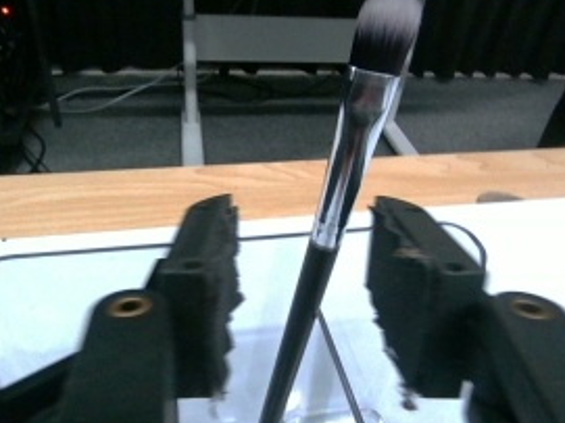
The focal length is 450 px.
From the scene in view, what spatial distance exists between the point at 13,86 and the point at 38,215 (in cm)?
141.6

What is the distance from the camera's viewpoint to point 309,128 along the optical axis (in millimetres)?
1787

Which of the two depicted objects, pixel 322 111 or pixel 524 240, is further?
pixel 322 111

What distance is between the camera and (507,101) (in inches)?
84.85

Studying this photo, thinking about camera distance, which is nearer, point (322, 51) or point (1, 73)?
point (1, 73)

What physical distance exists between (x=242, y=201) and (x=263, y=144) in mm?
1336

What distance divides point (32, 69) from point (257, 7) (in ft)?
2.897

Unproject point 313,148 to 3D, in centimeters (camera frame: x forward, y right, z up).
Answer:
(166.6, 11.1, 22.8)

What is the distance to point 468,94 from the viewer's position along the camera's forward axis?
7.091 feet

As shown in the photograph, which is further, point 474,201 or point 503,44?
point 503,44

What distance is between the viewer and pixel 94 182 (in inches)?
13.12

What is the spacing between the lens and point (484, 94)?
2.177 meters

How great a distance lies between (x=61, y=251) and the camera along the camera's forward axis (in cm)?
25.0

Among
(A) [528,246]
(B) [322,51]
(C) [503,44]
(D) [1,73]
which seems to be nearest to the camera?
(A) [528,246]

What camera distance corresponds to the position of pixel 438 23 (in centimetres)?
209.5

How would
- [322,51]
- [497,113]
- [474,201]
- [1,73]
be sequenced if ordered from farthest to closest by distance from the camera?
[497,113] > [322,51] > [1,73] > [474,201]

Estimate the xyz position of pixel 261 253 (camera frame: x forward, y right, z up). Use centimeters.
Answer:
(26.1, -1.2, -2.4)

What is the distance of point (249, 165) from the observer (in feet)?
1.222

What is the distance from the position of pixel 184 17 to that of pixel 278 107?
1.966ft

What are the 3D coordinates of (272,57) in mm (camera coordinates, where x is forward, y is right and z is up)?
(1571, -38, 532)

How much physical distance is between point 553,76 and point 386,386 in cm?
268.1

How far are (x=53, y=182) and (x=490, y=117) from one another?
2009 mm

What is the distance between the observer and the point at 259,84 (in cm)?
207.3
